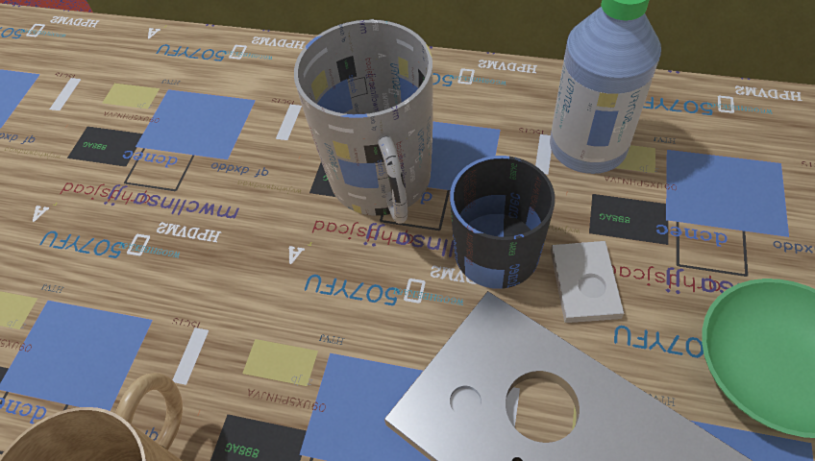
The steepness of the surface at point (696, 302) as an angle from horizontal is 0 degrees.
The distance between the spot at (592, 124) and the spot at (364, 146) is 7.0 inches.
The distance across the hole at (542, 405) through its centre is 1.9 inches.
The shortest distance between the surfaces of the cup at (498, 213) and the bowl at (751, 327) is 4.6 inches.
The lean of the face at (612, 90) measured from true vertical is 0 degrees.
